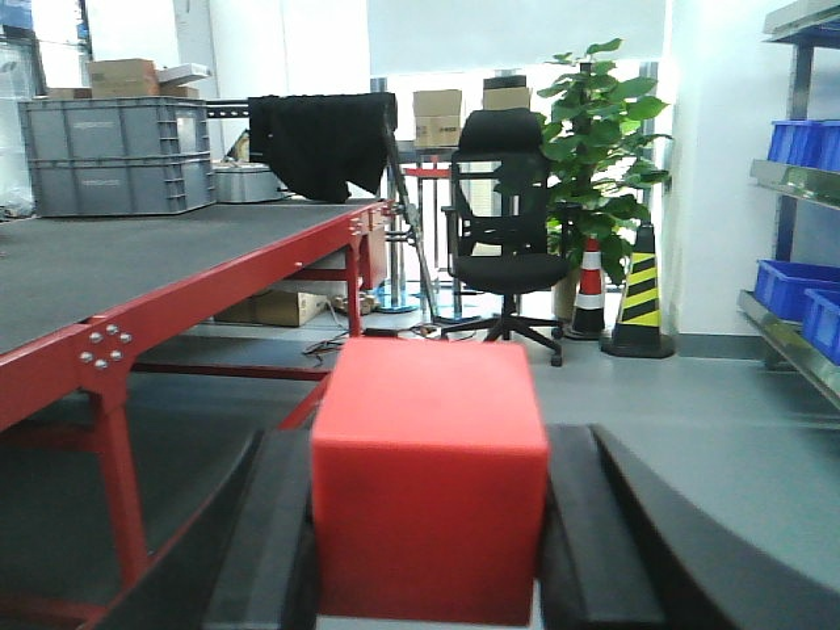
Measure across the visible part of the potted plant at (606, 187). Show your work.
Actual size ≈ 122.4 cm
Endpoints: (600, 43), (611, 280)
Apparent size = sqrt((611 - 600)^2 + (280 - 43)^2) = 237 px
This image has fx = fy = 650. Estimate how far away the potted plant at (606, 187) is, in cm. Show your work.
Depth = focal length * actual size / apparent size = 650 * 122.4 / 237 = 335.7 cm
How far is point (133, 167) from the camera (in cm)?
244.2
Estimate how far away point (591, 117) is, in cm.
338.9
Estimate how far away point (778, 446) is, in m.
2.186
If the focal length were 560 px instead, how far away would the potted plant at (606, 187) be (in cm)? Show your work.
Depth = focal length * actual size / apparent size = 560 * 122.4 / 237 = 289.2 cm
